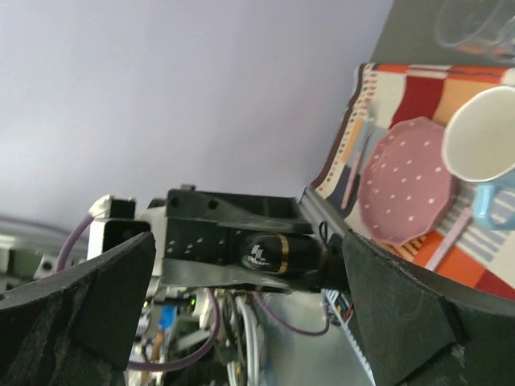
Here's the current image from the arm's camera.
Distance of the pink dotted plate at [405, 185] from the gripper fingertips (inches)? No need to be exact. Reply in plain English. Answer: The gap from the gripper tips to the pink dotted plate at [405, 185] is around 16 in.
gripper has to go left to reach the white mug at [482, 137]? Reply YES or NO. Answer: NO
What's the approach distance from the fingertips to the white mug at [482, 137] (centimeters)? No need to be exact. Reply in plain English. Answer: The white mug at [482, 137] lies ahead of the gripper tips, along the gripper axis, by 15 cm.
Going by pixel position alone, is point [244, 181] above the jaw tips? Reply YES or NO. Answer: YES.
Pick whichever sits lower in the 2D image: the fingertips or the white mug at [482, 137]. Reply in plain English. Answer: In the 2D image, the fingertips appear lower than the white mug at [482, 137].
